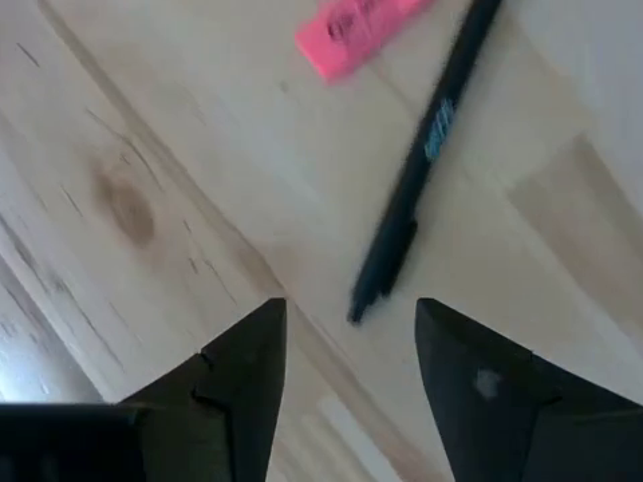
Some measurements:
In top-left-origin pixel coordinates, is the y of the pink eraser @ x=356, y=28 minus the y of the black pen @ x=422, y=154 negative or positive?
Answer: negative
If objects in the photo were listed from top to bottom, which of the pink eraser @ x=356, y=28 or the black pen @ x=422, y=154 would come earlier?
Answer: the pink eraser
